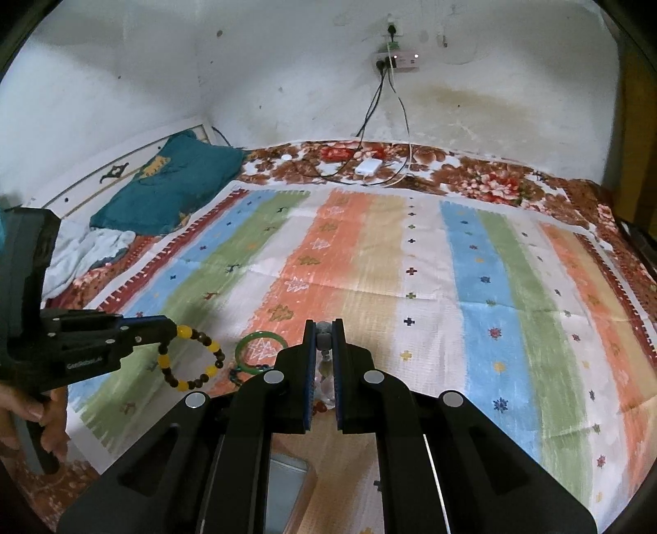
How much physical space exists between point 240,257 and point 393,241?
32.5 cm

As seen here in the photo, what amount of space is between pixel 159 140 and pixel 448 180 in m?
1.20

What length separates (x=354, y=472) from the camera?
0.636 feet

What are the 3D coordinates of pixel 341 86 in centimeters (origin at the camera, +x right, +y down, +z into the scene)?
(5.9, -75.6, 84.3)

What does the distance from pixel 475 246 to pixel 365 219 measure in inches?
10.59

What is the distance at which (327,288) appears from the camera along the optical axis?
1.380 feet

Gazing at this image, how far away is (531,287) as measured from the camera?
37.4cm

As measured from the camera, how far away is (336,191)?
2.402 ft

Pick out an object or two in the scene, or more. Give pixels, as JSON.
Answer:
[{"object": "yellow-and-black bead bracelet", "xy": [190, 362]}]

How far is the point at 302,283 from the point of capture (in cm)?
43.4

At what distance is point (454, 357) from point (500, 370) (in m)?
0.07

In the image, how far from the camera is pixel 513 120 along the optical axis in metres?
0.68

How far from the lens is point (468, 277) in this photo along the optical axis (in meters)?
0.41

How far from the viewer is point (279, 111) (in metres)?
0.98

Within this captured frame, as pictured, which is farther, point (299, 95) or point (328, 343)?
point (299, 95)

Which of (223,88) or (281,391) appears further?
(223,88)

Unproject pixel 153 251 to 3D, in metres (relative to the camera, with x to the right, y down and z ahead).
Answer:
(-0.457, -0.047, 0.551)
